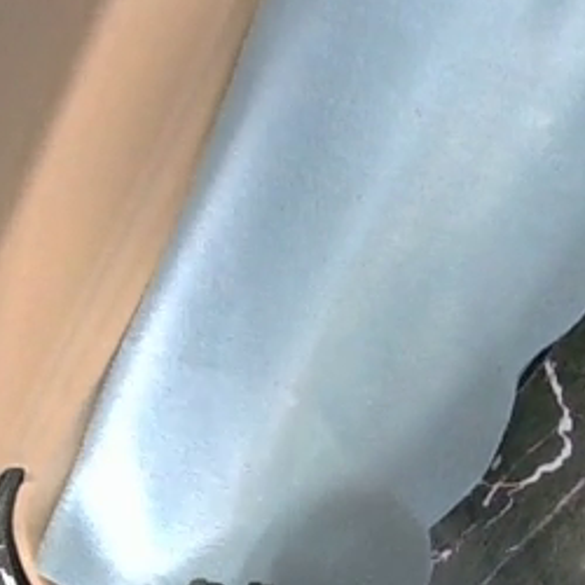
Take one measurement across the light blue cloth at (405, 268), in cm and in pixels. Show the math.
Actual size ~ 6.2 cm
Opposite edges: (207, 154), (541, 347)
Apparent size = sqrt((541 - 207)**2 + (347 - 154)**2) = 386 px
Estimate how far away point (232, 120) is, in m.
0.142
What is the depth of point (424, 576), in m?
0.172
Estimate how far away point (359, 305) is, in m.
0.147
